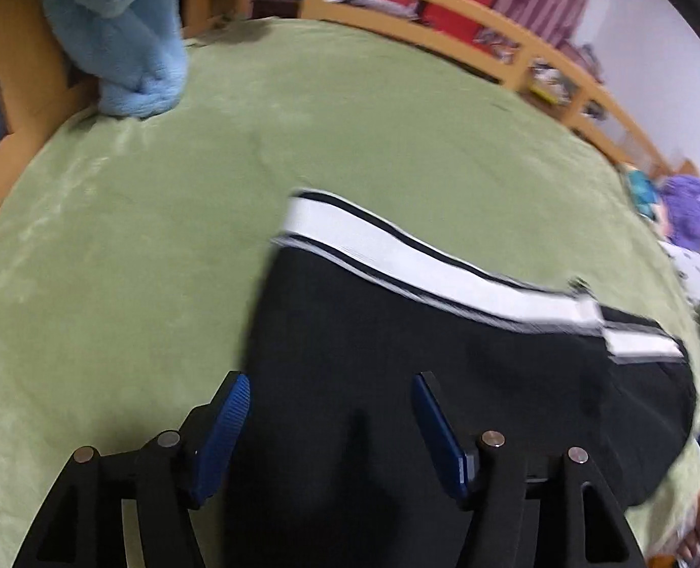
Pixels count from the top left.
> Please compare the surface at (458, 233) and the surface at (595, 242) and say which is nearer to the camera.
A. the surface at (458, 233)
B. the surface at (595, 242)
A
> Camera-to-surface at (284, 43) range?
A. 56.2 centimeters
B. 260.8 centimeters
C. 121.0 centimeters
A
> If you measured from the camera, would the surface at (110, 409) or the surface at (470, 303) be closer?
A. the surface at (470, 303)
B. the surface at (110, 409)
B
> Roughly how far is the surface at (595, 242) from the surface at (470, 303) in the actual scene?
A. 149.5 centimeters
B. 80.4 centimeters
C. 43.3 centimeters
C
> How much distance separates the camera from the surface at (216, 107)?
A. 18.2 centimeters
B. 64.8 centimeters
C. 9.7 centimeters
D. 34.4 centimeters
D
